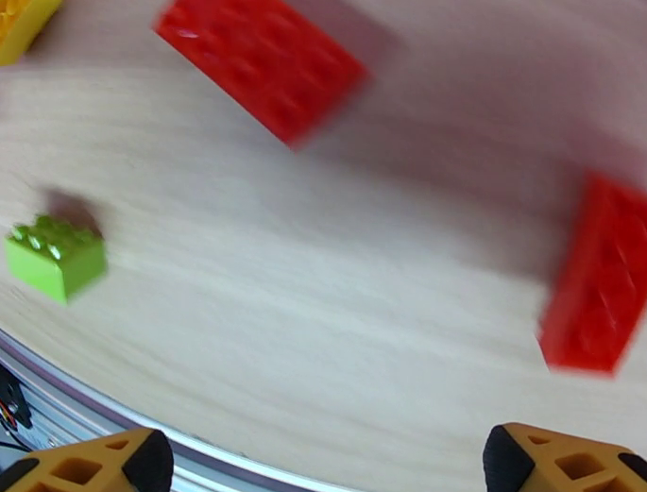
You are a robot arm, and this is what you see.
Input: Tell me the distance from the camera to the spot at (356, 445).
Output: 6.8 inches.
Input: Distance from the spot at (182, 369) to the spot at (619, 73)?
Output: 8.8 inches.
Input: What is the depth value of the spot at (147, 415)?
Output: 8.1 inches.
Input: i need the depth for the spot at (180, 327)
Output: 6.6 inches.
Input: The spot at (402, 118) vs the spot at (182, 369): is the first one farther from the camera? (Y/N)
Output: N.
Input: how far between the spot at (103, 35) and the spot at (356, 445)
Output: 8.5 inches.
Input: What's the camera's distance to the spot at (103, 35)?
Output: 5.0 inches.
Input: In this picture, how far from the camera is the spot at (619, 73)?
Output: 3.6 inches.
